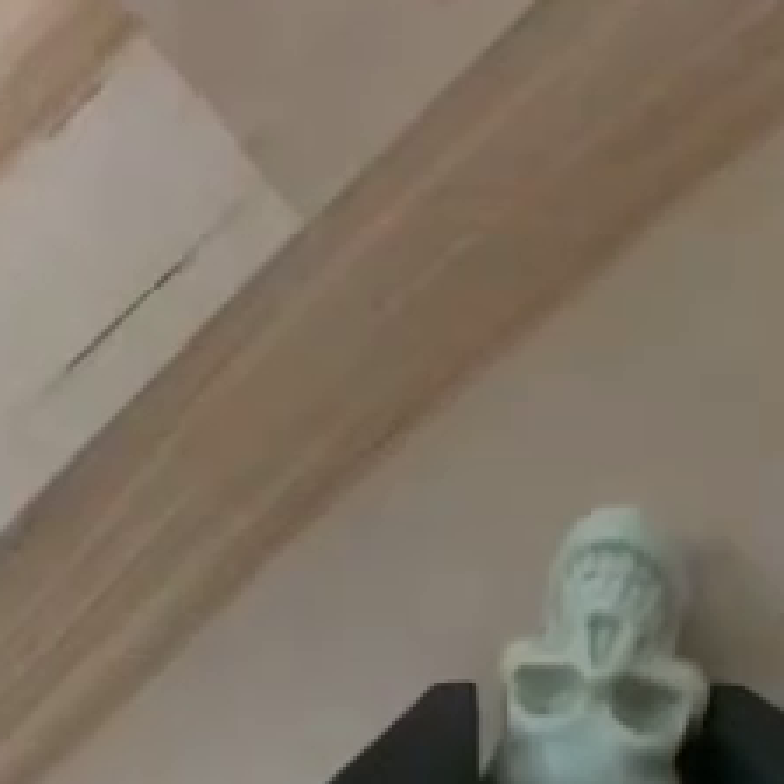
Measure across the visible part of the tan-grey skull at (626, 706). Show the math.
True size ≈ 1.6 cm
Edges: (505, 692), (706, 716)
Size in pixels = sqrt((706 - 505)^2 + (716 - 692)^2) = 202 px
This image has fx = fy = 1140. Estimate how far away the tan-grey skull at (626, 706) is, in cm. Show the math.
Distance = focal length * true size / size in pixels = 1140 * 1.6 / 202 = 9.0 cm
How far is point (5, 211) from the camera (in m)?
0.112
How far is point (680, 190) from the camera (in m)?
0.097
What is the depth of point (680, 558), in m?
0.103
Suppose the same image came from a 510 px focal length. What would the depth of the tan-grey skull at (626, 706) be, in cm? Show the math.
Distance = focal length * true size / size in pixels = 510 * 1.6 / 202 = 4.0 cm
